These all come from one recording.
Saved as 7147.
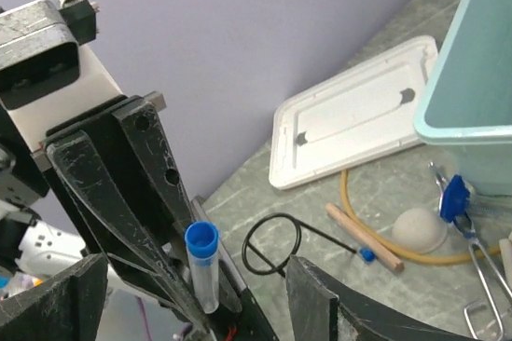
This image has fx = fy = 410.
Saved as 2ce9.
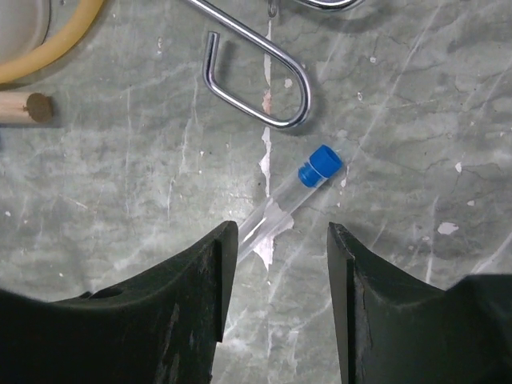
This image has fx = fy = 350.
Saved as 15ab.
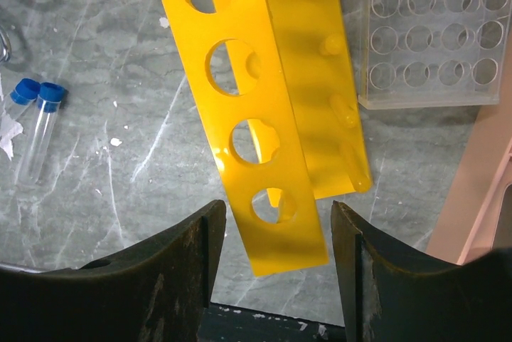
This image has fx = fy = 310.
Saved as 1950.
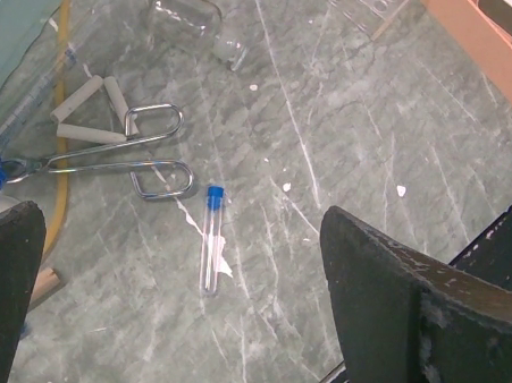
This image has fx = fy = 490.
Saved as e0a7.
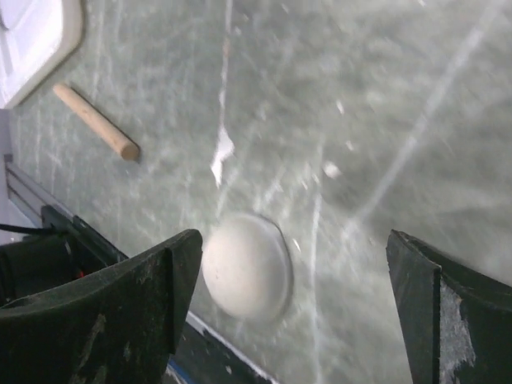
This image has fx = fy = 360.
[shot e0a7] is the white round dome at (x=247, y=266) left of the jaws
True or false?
true

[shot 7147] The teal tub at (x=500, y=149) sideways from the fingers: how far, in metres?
0.269 m to the right.

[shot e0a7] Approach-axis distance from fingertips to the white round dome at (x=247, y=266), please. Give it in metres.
0.018 m or so.

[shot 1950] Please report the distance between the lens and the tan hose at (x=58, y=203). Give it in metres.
Maybe 0.372 m.

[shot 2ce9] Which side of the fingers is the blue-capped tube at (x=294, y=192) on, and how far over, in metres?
For the blue-capped tube at (x=294, y=192): 0.005 m to the right.

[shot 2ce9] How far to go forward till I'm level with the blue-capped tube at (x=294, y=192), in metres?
The blue-capped tube at (x=294, y=192): 0.022 m.

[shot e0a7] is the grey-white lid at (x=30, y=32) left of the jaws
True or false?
true

